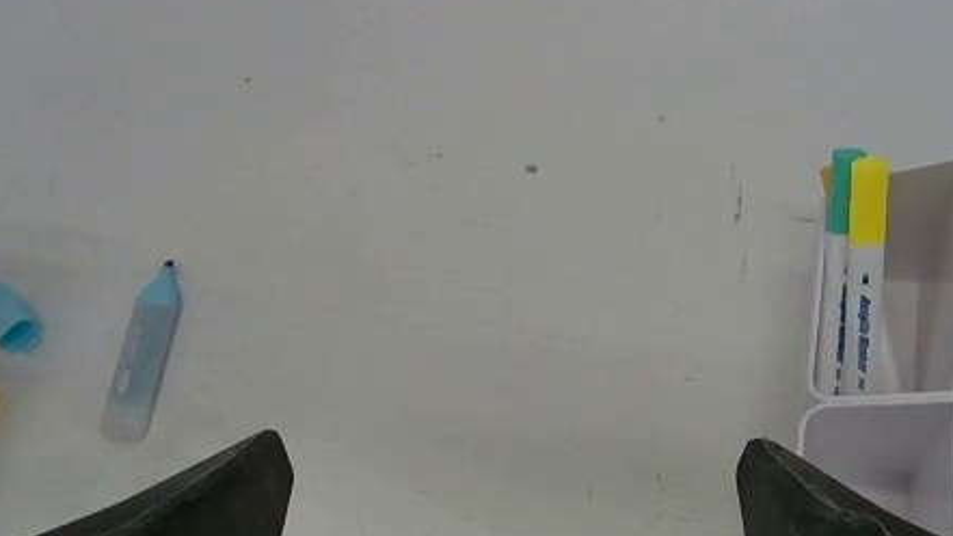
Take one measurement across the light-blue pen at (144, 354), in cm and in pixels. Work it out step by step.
Actual size ≈ 10.3 cm
Opposite edges: (120, 440), (171, 261)
Apparent size = √((171 - 120)² + (440 - 261)²) = 186 px
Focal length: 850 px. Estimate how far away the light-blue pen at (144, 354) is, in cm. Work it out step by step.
Depth = focal length · actual size / apparent size = 850 · 10.3 / 186 = 47.1 cm
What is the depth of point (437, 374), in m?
0.416
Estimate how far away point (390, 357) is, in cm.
42.6
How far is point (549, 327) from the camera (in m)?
0.414
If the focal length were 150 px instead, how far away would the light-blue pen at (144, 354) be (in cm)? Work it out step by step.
Depth = focal length · actual size / apparent size = 150 · 10.3 / 186 = 8.3 cm
